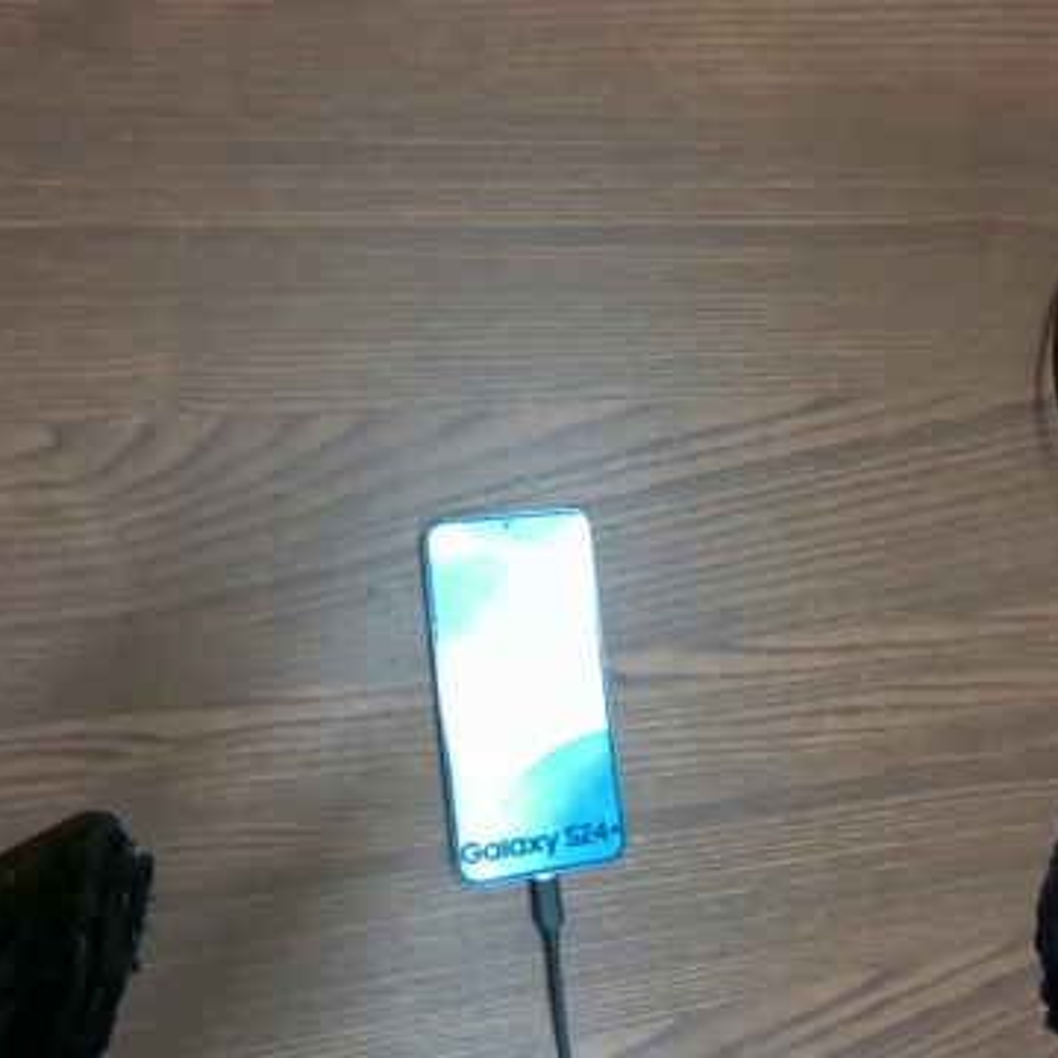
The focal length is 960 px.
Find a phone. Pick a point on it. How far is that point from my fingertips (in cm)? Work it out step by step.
Where the fingertips would meet: at (595, 868), depth ≈ 9.5 cm
Phone: at (521, 674), depth ≈ 42.4 cm
Forward = object depth − fingertip depth = 42.4 − 9.5 = 32.9 cm
Right of the fingertips ≈ -3.6 cm
Down from the fingertips ≈ 3.0 cm
Straight-line distance = √(forward² + right² + down²) = √(32.9² + (-3.6)² + 3.0²) = 33.2 cm
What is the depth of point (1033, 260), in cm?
54.7
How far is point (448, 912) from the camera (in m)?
0.41
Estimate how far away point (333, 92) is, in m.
0.45
